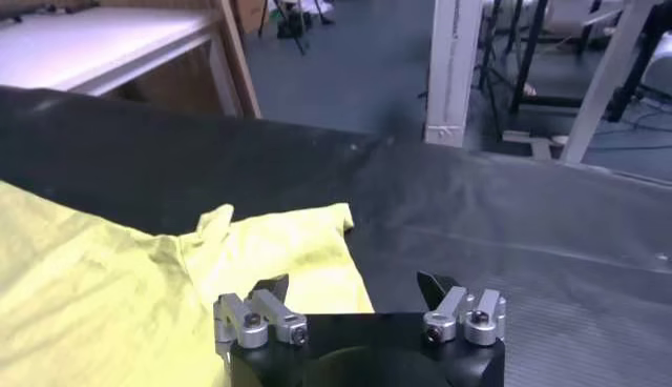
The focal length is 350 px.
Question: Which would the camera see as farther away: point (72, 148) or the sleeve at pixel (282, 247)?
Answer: Point (72, 148)

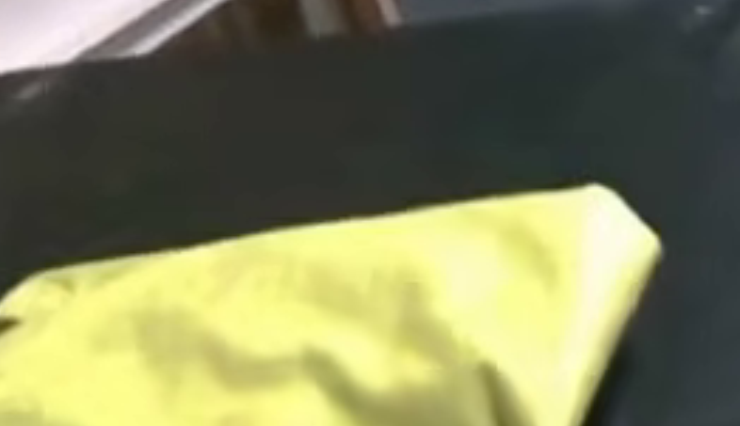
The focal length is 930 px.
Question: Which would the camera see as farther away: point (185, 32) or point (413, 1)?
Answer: Point (413, 1)

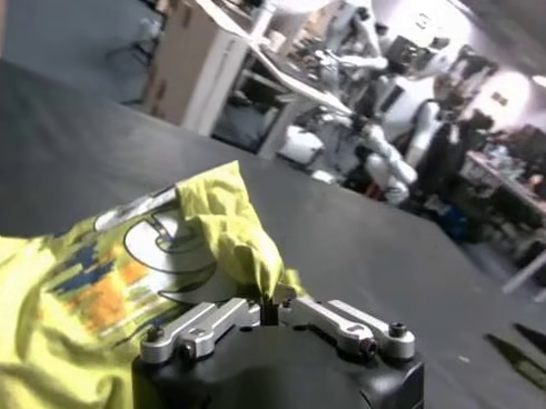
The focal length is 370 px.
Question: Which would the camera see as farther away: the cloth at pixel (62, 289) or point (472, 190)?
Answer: Point (472, 190)

